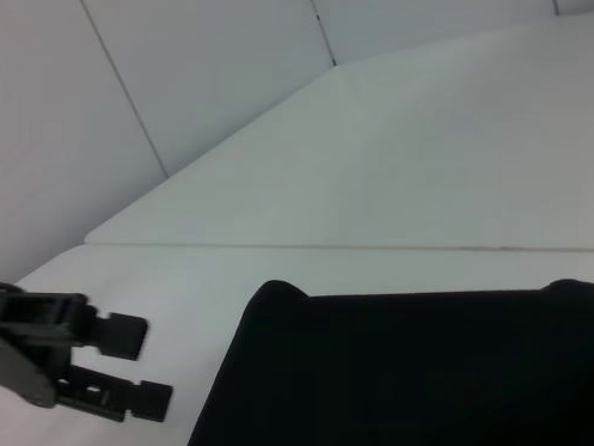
(1) what is distance between the point at <269, 218> and the point at <30, 37>
[inches] Just the number.
Solution: 17.1
(2) I'd like the distance from the camera to the point at <269, 218>. [inches] Just the number.
Solution: 28.9
(3) How much farther from the camera is the point at <292, 40> than the point at <195, 382>, in inches? Just the number.
Solution: 28.0
(4) How much farther away does the point at <420, 31> sit than the point at <96, 44>, in inches? Just the number.
Solution: 5.9
(5) Please tell me the depth of the point at <30, 37> as seen from the camera. [inches] Just the number.
Solution: 36.3
(6) Range to the point at <276, 110>, in inches? Just the number.
Solution: 45.5
